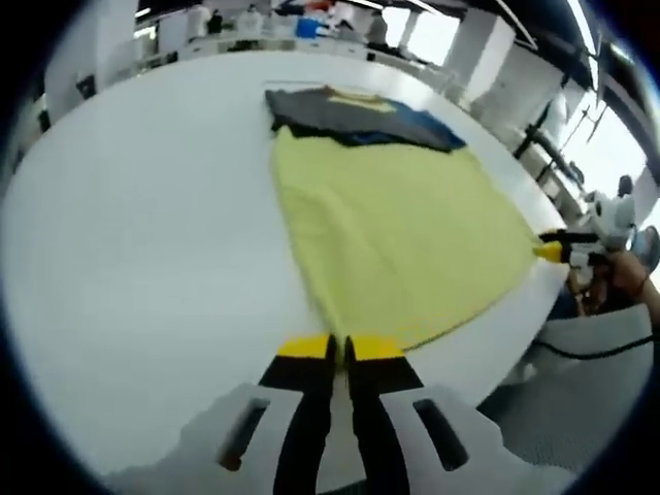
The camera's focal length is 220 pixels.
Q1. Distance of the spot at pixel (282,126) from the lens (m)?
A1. 0.227

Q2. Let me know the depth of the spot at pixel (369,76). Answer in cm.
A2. 54.8

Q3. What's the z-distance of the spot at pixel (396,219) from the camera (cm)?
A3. 19.2

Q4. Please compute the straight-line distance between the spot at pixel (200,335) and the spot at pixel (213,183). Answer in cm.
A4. 13.1

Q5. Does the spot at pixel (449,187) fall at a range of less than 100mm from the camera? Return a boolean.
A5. False

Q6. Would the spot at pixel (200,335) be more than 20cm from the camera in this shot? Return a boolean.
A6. False

